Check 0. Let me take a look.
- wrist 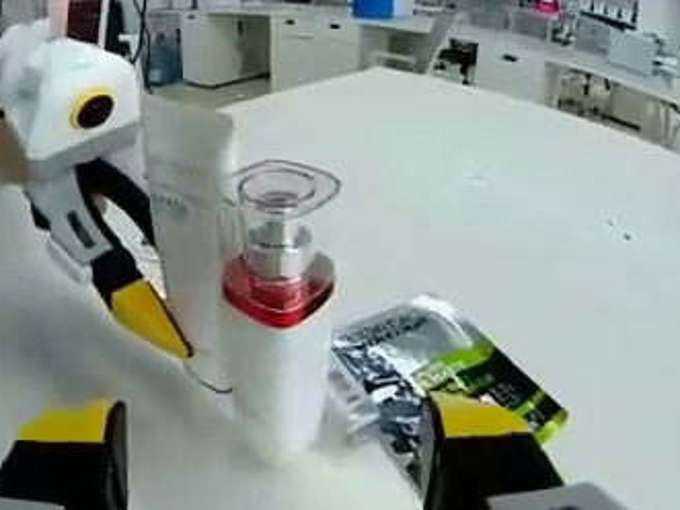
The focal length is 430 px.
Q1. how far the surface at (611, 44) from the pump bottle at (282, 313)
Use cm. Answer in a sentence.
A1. The pump bottle at (282, 313) lies at a distance from the surface at (611, 44) of about 297.6cm.

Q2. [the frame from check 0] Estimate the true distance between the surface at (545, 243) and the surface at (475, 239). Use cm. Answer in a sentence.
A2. The distance separating the surface at (545, 243) and the surface at (475, 239) is roughly 8.4cm.

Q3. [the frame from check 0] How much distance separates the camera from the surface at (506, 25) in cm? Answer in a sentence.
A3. The z-distance from the camera to the surface at (506, 25) is 319.1cm.

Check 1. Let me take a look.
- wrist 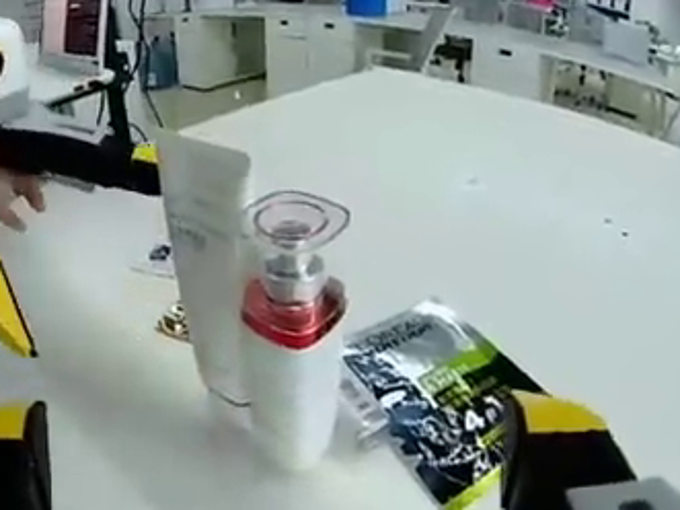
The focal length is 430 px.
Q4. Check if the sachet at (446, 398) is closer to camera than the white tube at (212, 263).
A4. No

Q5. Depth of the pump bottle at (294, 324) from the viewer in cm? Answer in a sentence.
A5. The distance between the lens and the pump bottle at (294, 324) is 16.9cm.

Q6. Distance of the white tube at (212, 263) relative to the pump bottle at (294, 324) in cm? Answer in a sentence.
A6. As the crow flies, the pump bottle at (294, 324) to the white tube at (212, 263) is 4.9cm.

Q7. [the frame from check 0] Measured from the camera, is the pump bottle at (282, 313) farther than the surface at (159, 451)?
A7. No

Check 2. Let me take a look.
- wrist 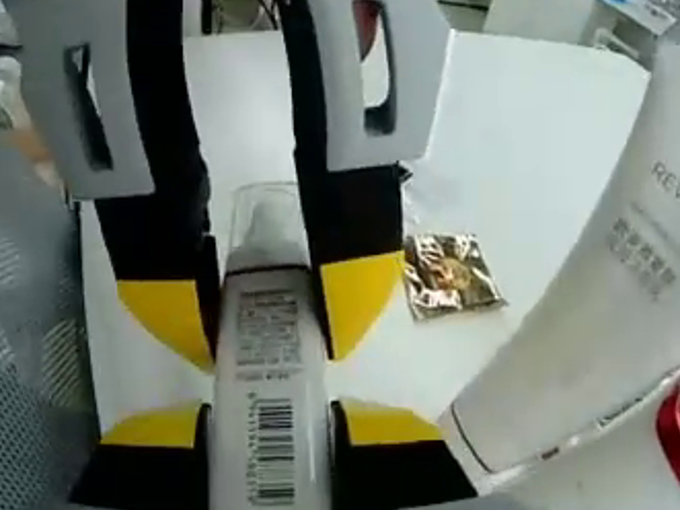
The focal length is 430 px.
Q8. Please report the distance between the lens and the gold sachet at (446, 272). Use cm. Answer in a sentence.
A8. The distance between the lens and the gold sachet at (446, 272) is 26.7cm.

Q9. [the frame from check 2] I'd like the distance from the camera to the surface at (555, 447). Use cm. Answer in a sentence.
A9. The depth of the surface at (555, 447) is 12.7cm.

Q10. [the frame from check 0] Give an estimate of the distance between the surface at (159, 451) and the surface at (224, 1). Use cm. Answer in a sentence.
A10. As the crow flies, the surface at (159, 451) to the surface at (224, 1) is 385.2cm.

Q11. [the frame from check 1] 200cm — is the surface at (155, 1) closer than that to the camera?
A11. No

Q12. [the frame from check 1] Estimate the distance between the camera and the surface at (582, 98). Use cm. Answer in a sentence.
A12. The photo places the surface at (582, 98) at a depth of 371.8cm.

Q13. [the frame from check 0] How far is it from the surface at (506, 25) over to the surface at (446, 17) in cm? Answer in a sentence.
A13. distance from the surface at (506, 25) to the surface at (446, 17) is roughly 171.6cm

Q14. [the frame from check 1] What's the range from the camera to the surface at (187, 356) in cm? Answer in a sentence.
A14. In camera coordinates, the surface at (187, 356) has a depth of 30.6cm.

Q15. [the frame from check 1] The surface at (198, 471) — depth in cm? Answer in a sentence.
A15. The surface at (198, 471) lies at roughly 23.1cm from the camera.

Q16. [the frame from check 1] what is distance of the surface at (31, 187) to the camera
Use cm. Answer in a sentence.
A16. From where the picture was taken, the surface at (31, 187) is about 22.3cm away.

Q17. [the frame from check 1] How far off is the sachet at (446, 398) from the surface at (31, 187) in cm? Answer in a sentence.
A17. A straight line from the surface at (31, 187) to the sachet at (446, 398) would be 31.0cm long.

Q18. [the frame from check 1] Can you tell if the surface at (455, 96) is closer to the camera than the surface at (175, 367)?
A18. No

